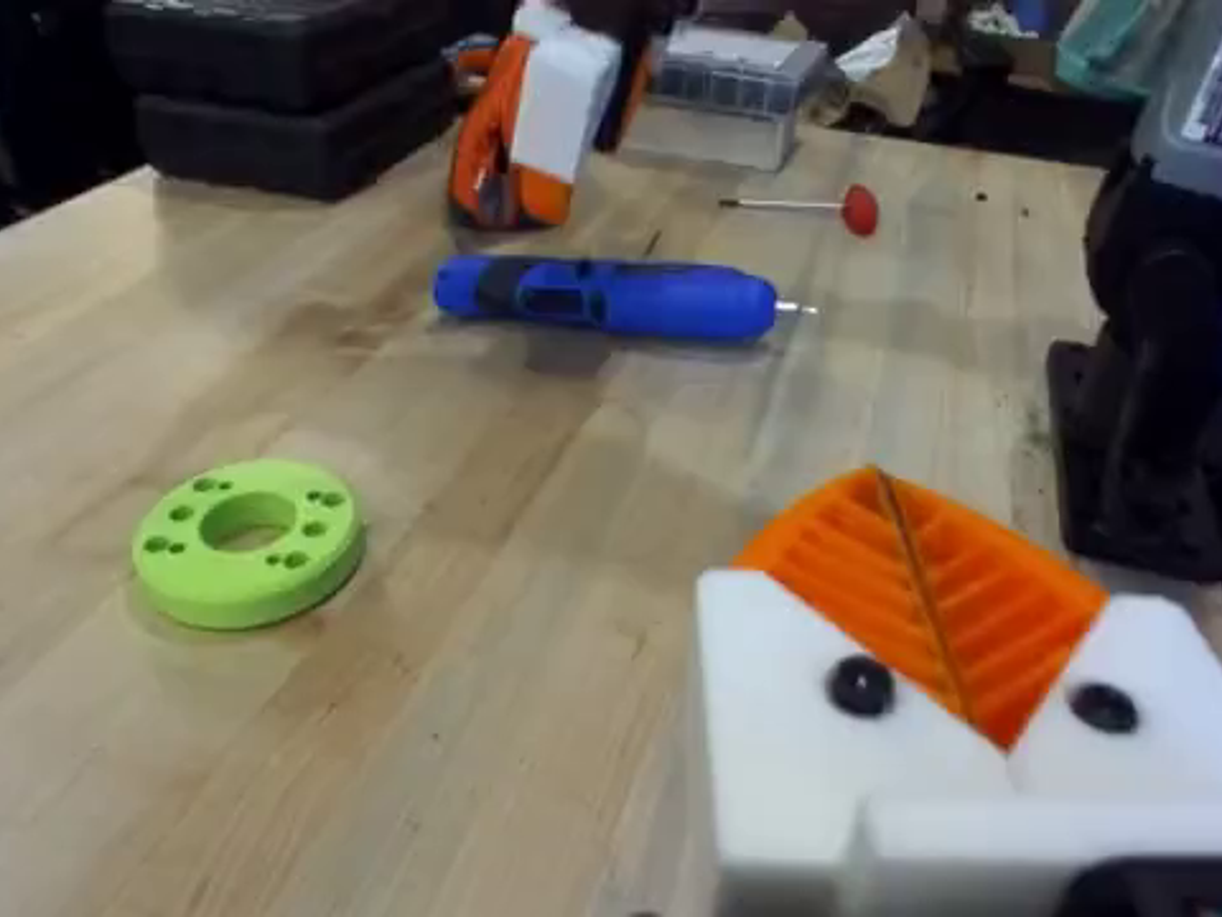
The length of the blue screwdriver is what?
~0.238 meters.
Tell me how wide the blue screwdriver is.
~0.040 meters.
